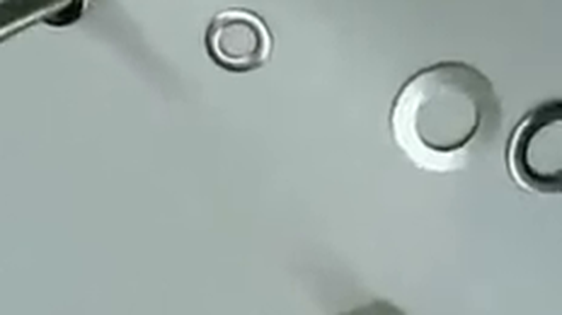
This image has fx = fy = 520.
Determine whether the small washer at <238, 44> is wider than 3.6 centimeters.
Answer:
no
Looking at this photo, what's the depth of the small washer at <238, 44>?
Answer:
about 14.7 centimeters
